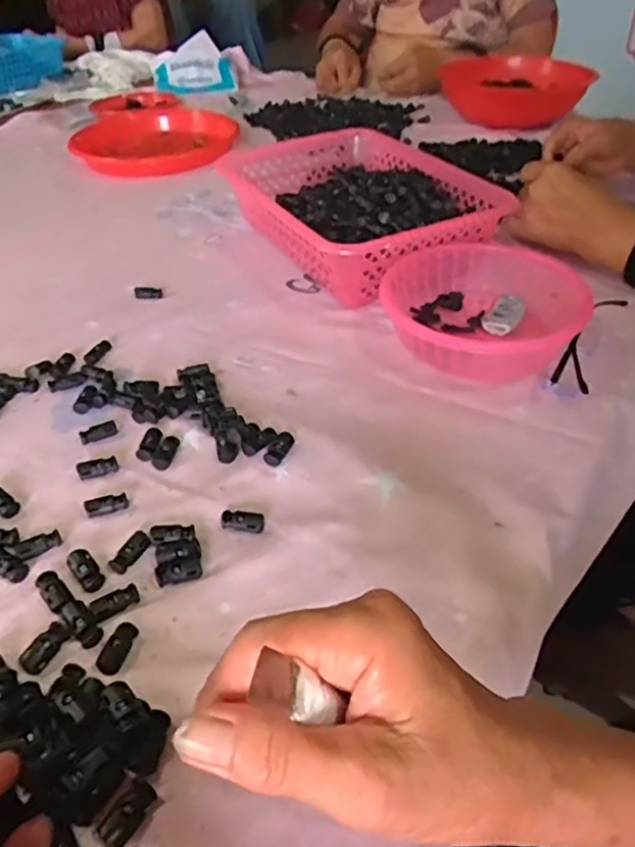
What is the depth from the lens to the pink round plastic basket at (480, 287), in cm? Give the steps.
Edge pixels: (380, 300), (593, 312)
Actual span across the line of sight ≈ 19.0 cm
Span in the image = sqrt((593 - 380)^2 + (312 - 300)^2) = 213 px
Focal length ≈ 660 px
Depth = focal length * actual span / span in the image = 660 * 19.0 / 213 = 58.9 cm
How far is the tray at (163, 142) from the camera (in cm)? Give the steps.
Edge pixels: (67, 147), (239, 135)
Actual span across the line of sight ≈ 26.5 cm
Span in the image = sqrt((239 - 67)^2 + (147 - 135)^2) = 172 px
Depth = focal length * actual span / span in the image = 660 * 26.5 / 172 = 101.7 cm
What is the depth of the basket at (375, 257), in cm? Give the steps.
Edge pixels: (237, 201), (516, 201)
Actual span across the line of sight ≈ 31.1 cm
Span in the image = 516 - 237 = 279 px
Depth = focal length * actual span / span in the image = 660 * 31.1 / 279 = 73.6 cm
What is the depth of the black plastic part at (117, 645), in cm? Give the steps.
Edge pixels: (130, 622), (103, 674)
Actual span across the line of sight ≈ 3.2 cm
Span in the image = sqrt((130 - 103)^2 + (674 - 622)^2) = 59 px
Depth = focal length * actual span / span in the image = 660 * 3.2 / 59 = 35.8 cm
